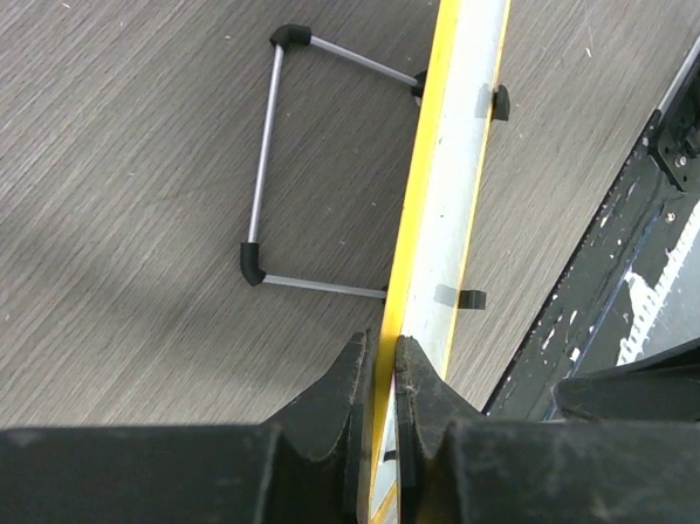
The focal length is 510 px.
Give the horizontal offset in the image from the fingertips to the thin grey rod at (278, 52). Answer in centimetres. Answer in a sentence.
I'd say 6.4 cm left.
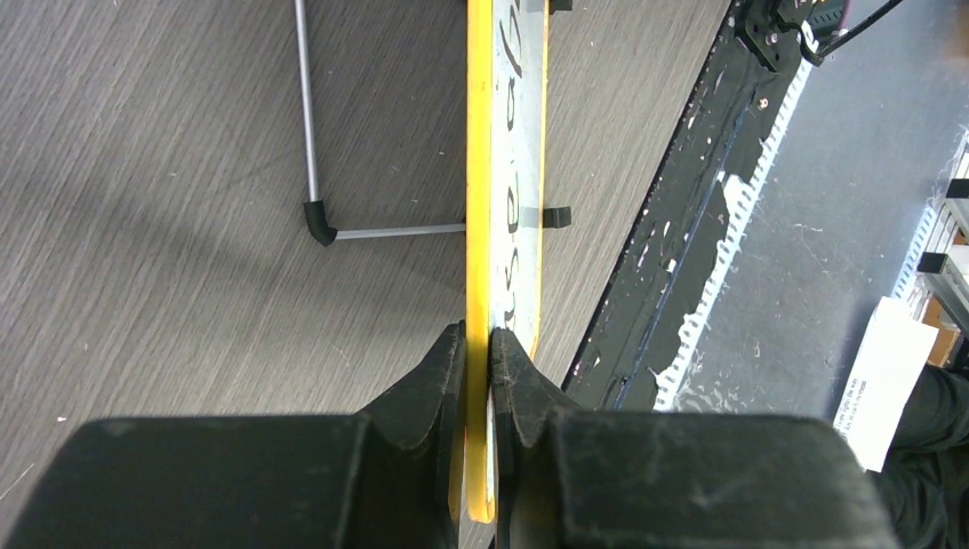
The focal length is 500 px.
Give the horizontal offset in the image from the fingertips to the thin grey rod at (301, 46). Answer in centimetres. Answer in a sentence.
I'd say 9.4 cm left.
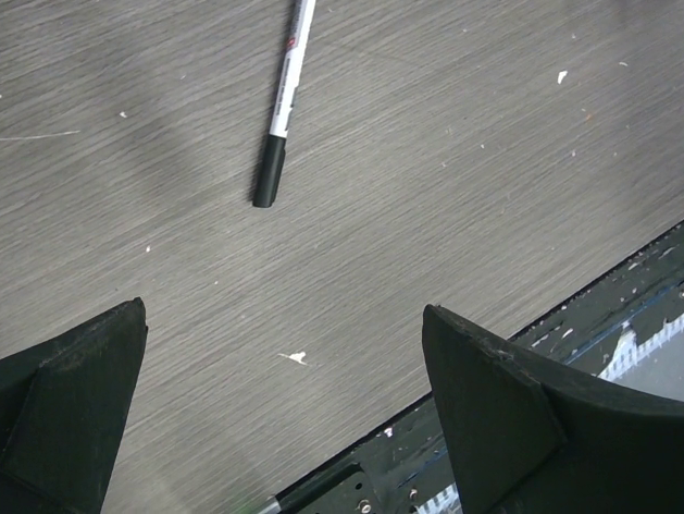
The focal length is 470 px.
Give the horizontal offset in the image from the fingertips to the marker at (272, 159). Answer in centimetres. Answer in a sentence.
I'd say 0.8 cm left.
